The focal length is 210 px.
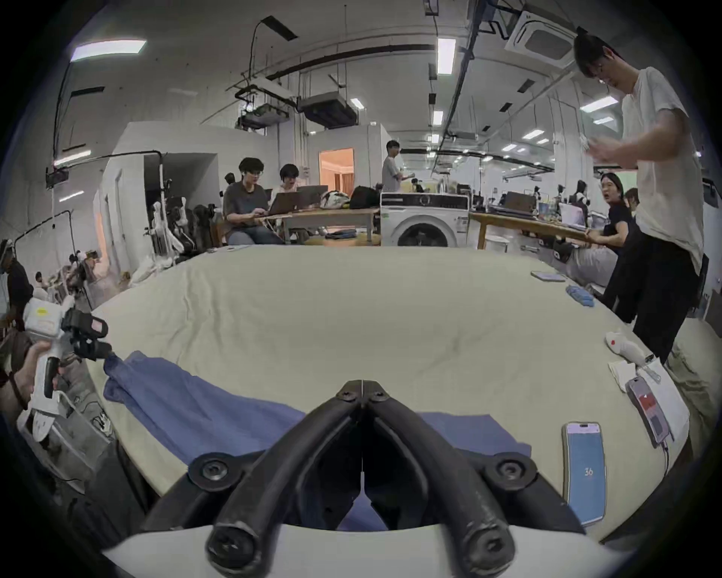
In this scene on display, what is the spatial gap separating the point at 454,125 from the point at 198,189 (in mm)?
8453

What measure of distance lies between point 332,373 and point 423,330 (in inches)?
7.44

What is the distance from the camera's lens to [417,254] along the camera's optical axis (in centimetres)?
91.1

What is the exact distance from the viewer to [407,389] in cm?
26.5

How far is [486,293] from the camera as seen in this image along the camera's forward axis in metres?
0.52

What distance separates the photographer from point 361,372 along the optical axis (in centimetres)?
29.9

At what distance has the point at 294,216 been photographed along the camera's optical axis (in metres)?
1.45

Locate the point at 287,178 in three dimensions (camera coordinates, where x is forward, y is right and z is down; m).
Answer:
(2.068, -0.815, -1.219)

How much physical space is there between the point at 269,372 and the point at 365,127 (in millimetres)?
6734

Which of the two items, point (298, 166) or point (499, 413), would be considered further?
point (298, 166)

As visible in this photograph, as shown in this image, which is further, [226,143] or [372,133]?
[372,133]

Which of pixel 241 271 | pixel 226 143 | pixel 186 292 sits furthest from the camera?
pixel 226 143

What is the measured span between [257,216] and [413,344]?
1699mm

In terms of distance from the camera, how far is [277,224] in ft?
5.78

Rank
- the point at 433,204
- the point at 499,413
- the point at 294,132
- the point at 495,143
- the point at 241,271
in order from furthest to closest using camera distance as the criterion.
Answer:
the point at 495,143, the point at 294,132, the point at 433,204, the point at 241,271, the point at 499,413

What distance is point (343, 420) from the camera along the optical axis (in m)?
0.08

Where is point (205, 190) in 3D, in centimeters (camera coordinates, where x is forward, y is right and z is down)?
(395.4, -379.8, -241.6)

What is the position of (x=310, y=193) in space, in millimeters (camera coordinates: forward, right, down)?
(1681, -436, -813)

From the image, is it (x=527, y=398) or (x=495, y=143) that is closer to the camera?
(x=527, y=398)

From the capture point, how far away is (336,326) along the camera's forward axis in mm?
411

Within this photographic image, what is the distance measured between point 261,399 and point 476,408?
282 mm

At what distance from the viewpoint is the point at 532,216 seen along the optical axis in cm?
110.7

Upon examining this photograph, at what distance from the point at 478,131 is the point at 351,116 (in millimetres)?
4821
